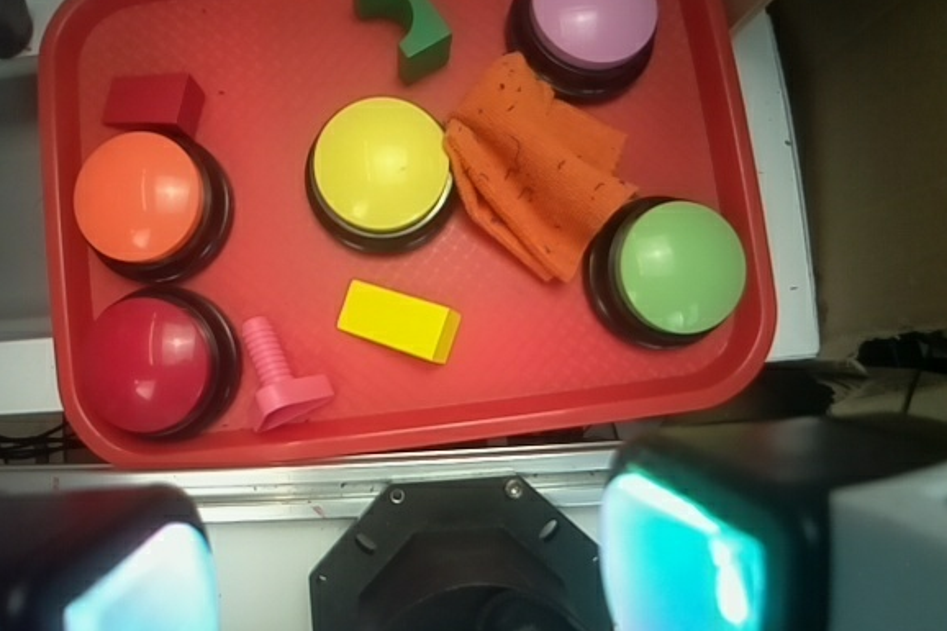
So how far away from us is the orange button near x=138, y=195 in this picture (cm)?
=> about 27.3cm
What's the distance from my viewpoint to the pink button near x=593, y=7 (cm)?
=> about 28.0cm
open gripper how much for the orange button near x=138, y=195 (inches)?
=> about 2.7in
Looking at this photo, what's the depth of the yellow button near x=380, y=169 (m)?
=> about 0.273m
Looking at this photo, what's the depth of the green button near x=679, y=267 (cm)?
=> about 27.9cm
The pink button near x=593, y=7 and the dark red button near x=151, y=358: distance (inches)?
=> about 11.7in
